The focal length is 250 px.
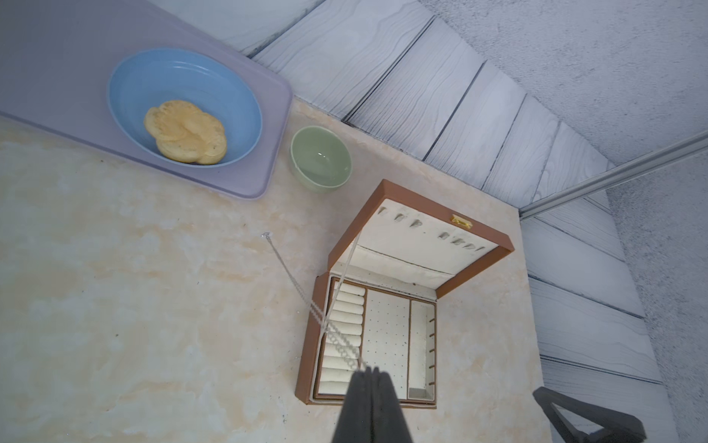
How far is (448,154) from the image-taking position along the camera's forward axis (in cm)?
66.7

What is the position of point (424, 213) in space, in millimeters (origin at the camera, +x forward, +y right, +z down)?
(312, 88, -8)

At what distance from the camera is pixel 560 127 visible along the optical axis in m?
0.58

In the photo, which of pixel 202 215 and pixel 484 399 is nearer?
pixel 202 215

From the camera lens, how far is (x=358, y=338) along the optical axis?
373 mm

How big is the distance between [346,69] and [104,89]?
1.238 feet

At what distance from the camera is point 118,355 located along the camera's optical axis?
30.1cm

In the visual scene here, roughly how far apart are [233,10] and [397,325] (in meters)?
0.55

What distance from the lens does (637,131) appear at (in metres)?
0.55

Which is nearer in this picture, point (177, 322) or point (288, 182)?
point (177, 322)

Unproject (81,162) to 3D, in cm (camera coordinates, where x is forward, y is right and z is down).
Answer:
(34.5, -35.3, -7.1)

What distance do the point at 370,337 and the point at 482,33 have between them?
0.51 metres

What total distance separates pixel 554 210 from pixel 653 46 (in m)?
0.43

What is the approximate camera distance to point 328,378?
337mm

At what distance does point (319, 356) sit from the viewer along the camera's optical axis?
1.124 feet

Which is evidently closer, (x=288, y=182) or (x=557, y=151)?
(x=288, y=182)

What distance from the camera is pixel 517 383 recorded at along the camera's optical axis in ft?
1.91
